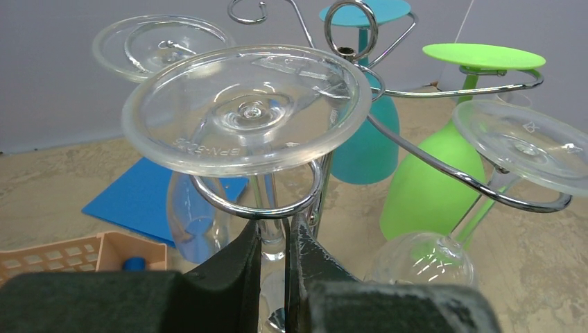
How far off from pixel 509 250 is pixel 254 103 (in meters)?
0.564

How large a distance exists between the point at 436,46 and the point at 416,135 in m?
0.524

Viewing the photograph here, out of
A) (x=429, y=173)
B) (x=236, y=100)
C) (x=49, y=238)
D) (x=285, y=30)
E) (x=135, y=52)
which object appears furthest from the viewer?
(x=285, y=30)

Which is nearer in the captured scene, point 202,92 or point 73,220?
point 202,92

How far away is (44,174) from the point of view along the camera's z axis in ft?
1.758

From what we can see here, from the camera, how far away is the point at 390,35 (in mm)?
771

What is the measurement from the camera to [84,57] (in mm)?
534

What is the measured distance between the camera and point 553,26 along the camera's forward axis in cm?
65.0

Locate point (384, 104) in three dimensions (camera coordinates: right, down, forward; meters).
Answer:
(0.084, -0.064, 0.292)

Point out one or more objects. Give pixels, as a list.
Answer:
- clear wine glass (246,107)

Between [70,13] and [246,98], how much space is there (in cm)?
58.2

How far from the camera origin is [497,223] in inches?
20.97

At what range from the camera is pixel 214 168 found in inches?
2.71

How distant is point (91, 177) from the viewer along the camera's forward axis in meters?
0.539

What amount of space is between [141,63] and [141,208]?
0.397 m

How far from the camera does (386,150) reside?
0.308m

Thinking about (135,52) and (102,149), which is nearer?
(135,52)

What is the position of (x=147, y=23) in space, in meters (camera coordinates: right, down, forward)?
(-0.085, -0.082, 0.167)
